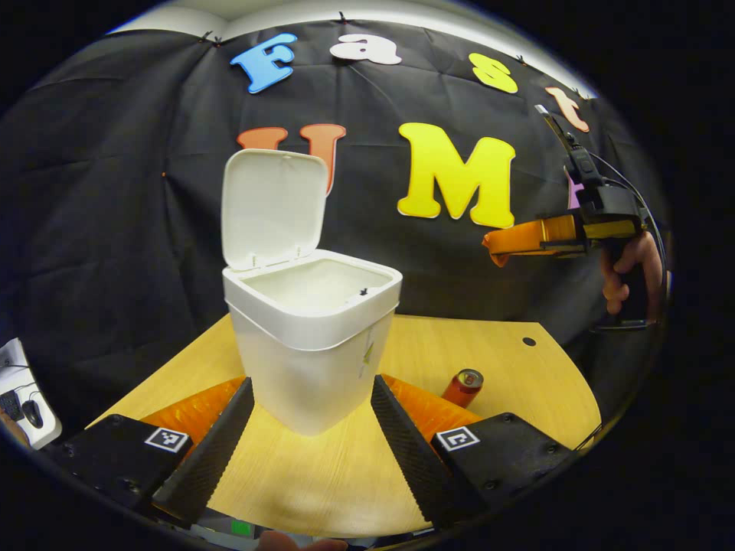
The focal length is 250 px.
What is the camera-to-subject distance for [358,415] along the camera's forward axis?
360 millimetres

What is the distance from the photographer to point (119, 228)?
407mm

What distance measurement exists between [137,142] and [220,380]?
0.777 meters

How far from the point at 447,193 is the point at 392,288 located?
420 mm

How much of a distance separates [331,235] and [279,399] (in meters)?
0.470

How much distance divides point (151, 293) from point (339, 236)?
0.633 metres

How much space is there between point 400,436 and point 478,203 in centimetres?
64.5

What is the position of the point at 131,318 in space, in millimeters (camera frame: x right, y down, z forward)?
(-731, 154, 491)

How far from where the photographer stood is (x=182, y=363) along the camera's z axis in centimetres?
38.4

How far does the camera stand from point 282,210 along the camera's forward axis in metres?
0.332

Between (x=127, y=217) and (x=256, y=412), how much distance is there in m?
0.685

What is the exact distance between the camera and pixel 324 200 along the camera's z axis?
39.6 cm

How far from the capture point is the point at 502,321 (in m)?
0.725

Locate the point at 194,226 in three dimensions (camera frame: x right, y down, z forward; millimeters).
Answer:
(-511, -179, 592)

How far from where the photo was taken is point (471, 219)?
60.2 centimetres

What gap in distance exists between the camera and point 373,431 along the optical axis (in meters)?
0.328

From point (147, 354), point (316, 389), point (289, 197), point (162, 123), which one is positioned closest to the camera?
point (316, 389)

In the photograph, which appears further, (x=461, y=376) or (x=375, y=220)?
(x=375, y=220)

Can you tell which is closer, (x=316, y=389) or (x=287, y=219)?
(x=316, y=389)

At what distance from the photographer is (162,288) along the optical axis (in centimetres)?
58.5

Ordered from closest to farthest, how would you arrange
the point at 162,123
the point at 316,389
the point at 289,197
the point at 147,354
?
the point at 316,389
the point at 289,197
the point at 162,123
the point at 147,354

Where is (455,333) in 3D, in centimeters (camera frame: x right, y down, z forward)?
(26.1, 18.3, 65.9)

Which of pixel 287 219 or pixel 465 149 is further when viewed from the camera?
pixel 465 149
